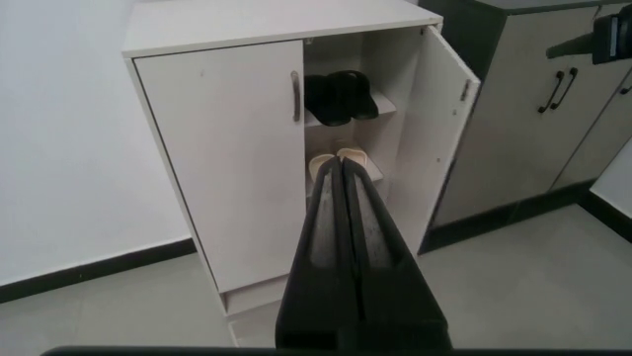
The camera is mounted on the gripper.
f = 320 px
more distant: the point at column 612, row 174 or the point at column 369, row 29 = The point at column 612, row 174.
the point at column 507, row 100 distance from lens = 784 millimetres.
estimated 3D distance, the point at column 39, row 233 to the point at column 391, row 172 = 1001 millimetres.
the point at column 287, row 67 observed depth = 534 millimetres.
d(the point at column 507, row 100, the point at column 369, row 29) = 452 millimetres.
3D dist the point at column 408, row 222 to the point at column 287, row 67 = 558 millimetres.
